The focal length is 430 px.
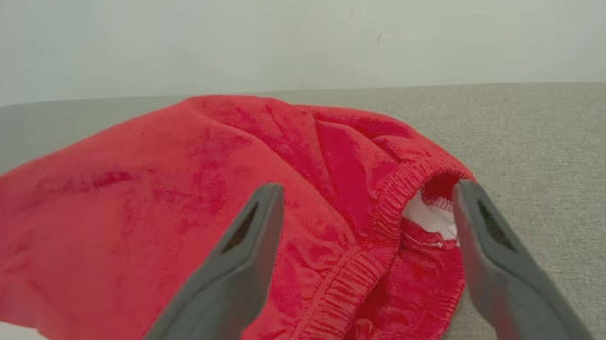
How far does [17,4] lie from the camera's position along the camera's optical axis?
74.7 cm

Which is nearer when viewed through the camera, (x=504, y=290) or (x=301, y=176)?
(x=504, y=290)

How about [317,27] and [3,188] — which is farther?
[317,27]

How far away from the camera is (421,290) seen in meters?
0.19

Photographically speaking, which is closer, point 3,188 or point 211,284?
point 211,284

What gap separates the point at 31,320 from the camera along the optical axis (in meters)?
0.22

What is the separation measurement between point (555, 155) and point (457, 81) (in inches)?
12.99

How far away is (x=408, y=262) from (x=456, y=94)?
229mm

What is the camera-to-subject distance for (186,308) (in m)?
0.08

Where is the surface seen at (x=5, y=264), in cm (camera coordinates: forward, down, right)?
(24.1, 4.9, -14.9)

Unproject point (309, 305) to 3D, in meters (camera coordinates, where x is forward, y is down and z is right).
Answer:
(0.164, 0.052, 0.003)

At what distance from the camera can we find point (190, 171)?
0.23 m

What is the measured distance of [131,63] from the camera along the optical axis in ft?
2.42

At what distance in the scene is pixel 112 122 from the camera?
0.46 m

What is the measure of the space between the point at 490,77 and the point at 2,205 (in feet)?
1.74

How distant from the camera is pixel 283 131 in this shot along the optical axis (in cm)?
23.0

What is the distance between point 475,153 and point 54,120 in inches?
17.42

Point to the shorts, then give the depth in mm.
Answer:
[157,211], 228 mm
